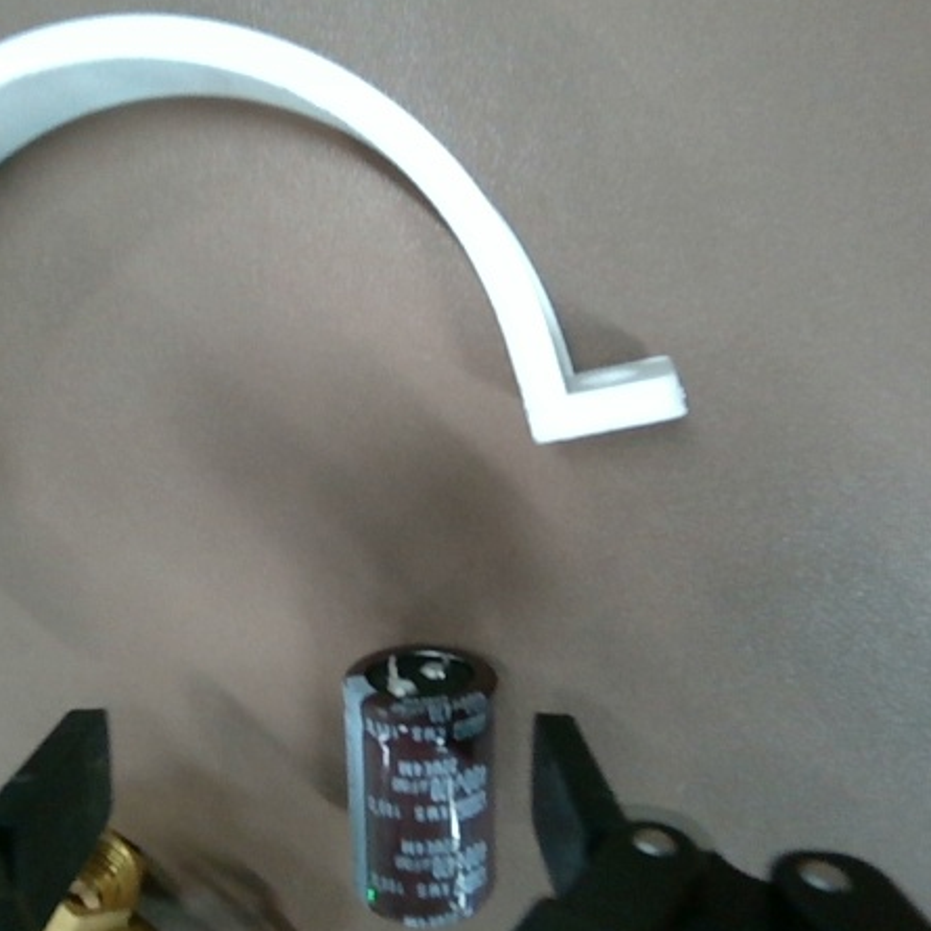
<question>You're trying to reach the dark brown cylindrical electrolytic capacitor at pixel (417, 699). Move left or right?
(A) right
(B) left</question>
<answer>A</answer>
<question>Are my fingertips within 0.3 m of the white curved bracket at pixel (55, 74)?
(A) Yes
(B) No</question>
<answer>A</answer>
